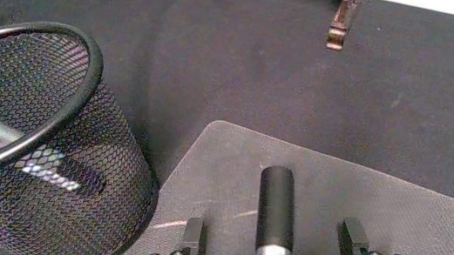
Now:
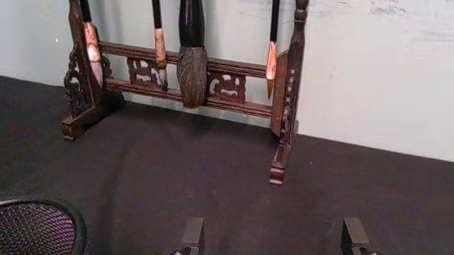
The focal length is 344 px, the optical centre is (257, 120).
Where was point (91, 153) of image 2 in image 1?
[128, 9]
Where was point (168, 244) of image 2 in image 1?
[209, 103]
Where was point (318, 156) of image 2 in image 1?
[388, 21]
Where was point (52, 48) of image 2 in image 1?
out of view
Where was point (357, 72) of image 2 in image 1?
out of view
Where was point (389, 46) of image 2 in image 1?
out of view
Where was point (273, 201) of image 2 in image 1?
[329, 67]
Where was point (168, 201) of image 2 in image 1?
[210, 60]
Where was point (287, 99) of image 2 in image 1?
out of view
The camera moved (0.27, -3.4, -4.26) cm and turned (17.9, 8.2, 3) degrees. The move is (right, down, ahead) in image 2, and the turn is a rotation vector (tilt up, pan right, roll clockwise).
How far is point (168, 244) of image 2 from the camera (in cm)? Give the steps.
Same point in image 1: (209, 103)
Lens distortion: small
Corrected for the turn = (209, 103) rotated by (-17.9, -8.2, -3) degrees = (156, 218)
Shift in y = 218 - 244 = -26 px
Pixels from centre = 218 - 120 = 98 px
Depth = (focal length * move down - pixels from centre * move ahead) / shift = (344 * (-3.4) - 98 * (-4.26)) / (-26) = (-1169.6 - (-417.48)) / (-26) = -752.12 / (-26) = 28.9 cm
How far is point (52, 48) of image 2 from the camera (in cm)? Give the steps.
Same point in image 1: out of view, so can't triangulate
Depth ~ 49.9 cm
